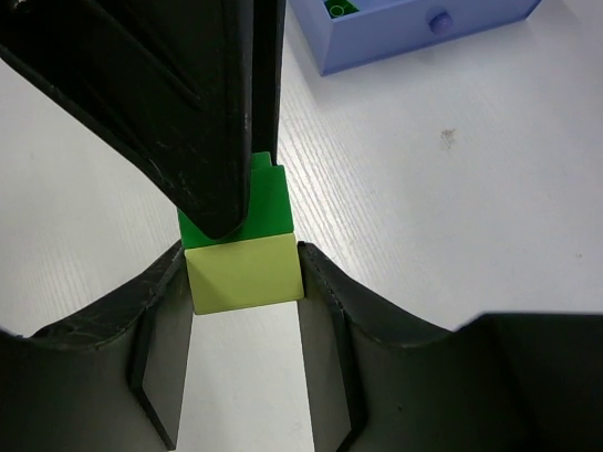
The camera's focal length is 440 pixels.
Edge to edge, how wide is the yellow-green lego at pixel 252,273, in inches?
0.7 in.

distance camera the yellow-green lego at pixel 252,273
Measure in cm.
12.3 cm.

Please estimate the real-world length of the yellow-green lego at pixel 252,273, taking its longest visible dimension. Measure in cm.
3.1 cm.

